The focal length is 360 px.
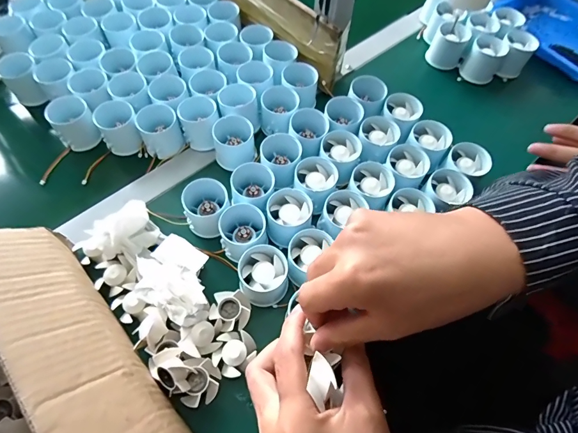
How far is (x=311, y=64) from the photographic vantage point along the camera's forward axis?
1.775 feet

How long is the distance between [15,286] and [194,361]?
169mm

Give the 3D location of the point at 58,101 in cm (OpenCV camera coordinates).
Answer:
(-30.6, -15.3, 47.5)

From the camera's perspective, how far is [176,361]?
334 millimetres

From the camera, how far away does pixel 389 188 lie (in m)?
0.432

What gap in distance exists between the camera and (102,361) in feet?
0.979

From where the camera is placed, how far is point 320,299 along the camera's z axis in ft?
0.728

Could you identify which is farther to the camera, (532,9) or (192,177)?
(532,9)

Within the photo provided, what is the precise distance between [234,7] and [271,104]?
213mm

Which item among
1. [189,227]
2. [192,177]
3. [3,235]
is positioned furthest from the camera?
[192,177]

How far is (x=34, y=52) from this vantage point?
1.734 feet

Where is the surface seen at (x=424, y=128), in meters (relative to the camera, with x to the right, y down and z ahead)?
(0.183, -0.120, 0.484)

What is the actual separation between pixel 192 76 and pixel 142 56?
0.089 m

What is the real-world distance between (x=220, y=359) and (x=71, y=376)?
0.434 feet

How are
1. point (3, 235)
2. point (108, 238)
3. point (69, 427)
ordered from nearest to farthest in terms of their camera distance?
point (69, 427) < point (3, 235) < point (108, 238)

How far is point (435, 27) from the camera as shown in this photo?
0.610 m

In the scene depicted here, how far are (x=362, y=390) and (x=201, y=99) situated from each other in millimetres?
406

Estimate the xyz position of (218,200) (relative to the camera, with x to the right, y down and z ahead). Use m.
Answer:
(-0.087, -0.020, 0.446)

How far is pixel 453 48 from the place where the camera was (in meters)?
0.579

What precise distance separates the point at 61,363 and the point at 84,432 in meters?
0.056

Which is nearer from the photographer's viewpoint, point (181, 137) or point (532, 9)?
point (181, 137)

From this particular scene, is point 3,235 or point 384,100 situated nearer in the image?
point 3,235

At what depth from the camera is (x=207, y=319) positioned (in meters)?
0.376
